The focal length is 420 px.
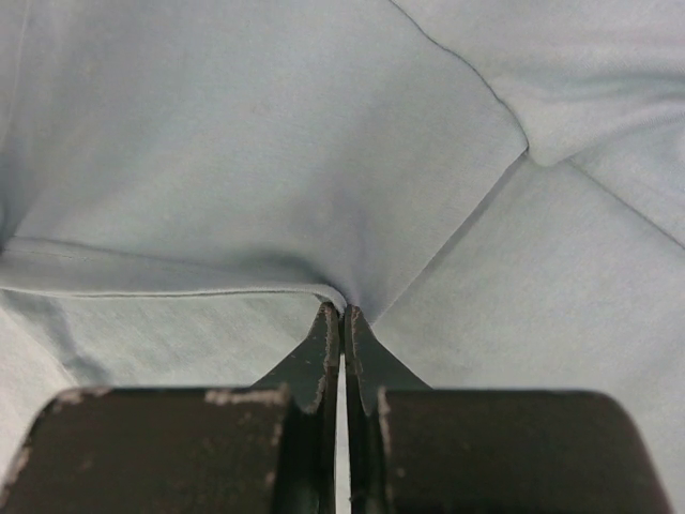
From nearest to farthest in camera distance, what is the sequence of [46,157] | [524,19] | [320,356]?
1. [320,356]
2. [524,19]
3. [46,157]

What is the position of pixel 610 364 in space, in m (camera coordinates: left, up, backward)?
(-0.114, -0.045, -0.179)

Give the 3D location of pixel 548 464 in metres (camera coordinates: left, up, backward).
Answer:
(-0.015, -0.015, -0.031)

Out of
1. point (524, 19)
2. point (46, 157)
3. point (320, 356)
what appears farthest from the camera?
point (46, 157)

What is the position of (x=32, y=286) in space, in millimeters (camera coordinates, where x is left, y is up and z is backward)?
(141, -11, -186)

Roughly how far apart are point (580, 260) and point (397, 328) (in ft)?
0.27

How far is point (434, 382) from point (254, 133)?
0.13 m

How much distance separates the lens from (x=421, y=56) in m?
0.17

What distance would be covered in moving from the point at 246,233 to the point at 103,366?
98 millimetres

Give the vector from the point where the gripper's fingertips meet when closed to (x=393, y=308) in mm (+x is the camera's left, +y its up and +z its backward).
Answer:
(-22, -1, -35)

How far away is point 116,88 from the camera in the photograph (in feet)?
0.59

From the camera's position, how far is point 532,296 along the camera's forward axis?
179 mm

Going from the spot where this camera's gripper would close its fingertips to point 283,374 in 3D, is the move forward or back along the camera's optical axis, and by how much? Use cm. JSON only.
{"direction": "back", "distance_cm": 6.2}

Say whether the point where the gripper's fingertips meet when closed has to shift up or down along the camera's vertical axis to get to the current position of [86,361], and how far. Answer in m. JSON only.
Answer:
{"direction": "down", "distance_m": 0.029}

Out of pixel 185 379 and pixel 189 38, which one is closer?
pixel 189 38

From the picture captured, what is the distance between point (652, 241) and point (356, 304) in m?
0.13

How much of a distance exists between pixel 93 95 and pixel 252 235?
0.09 metres

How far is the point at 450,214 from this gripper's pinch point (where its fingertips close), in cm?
6.5

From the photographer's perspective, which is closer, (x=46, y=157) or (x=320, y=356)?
(x=320, y=356)

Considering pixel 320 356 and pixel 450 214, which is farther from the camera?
pixel 450 214

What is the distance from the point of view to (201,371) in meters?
0.20

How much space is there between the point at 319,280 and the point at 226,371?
63 millimetres

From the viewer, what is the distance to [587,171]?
0.17 meters

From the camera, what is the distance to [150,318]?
7.67 inches

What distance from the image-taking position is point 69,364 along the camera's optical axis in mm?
201

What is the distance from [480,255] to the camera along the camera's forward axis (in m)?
0.18

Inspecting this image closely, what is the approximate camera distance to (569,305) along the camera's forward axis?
7.00 inches
